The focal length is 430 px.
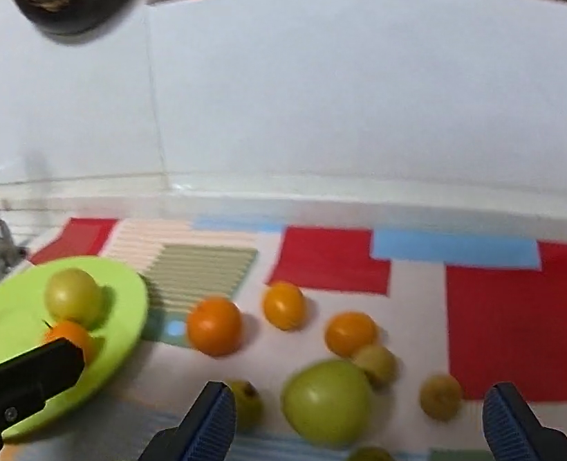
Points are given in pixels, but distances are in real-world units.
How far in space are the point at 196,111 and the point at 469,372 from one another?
34.9cm

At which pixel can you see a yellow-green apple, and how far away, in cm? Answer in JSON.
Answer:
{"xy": [75, 295], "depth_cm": 30.4}

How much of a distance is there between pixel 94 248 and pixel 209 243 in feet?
0.474

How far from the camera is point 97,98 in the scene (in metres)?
0.448

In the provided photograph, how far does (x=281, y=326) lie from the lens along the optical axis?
304mm

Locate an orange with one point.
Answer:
(72, 333)

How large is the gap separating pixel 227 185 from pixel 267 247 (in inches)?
3.50

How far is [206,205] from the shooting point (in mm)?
453

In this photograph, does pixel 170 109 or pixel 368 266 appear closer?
pixel 368 266

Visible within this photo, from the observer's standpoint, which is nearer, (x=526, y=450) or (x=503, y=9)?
(x=526, y=450)

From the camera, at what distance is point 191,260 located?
41.0 cm

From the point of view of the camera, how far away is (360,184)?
408 millimetres

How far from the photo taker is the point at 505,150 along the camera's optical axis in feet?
1.155

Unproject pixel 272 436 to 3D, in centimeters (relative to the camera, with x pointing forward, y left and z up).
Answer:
(22.7, 1.0, -11.8)

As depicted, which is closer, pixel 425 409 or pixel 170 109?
pixel 425 409

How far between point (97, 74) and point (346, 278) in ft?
1.169

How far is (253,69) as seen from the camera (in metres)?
0.386

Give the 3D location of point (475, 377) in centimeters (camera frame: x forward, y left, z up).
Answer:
(24.6, -12.3, -9.6)

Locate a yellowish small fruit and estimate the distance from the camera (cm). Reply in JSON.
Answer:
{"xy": [442, 395], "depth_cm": 21.3}

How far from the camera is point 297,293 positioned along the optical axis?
1.006 feet
